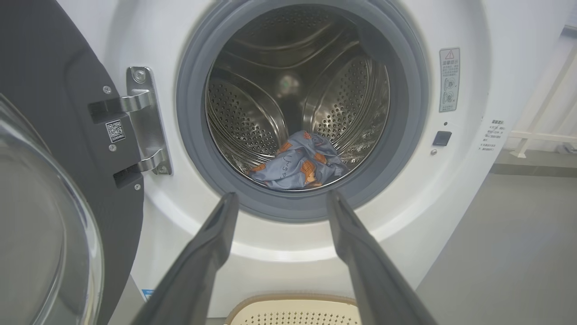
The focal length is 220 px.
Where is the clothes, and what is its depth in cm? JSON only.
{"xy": [299, 160], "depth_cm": 43.6}
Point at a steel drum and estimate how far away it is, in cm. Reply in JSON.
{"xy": [253, 117], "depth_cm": 66.6}
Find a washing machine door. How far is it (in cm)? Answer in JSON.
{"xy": [54, 68], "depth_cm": 16.6}
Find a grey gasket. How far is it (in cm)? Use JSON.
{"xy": [194, 135], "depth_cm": 28.5}
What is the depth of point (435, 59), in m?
0.264
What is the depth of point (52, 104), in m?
0.165
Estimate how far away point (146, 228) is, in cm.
32.5
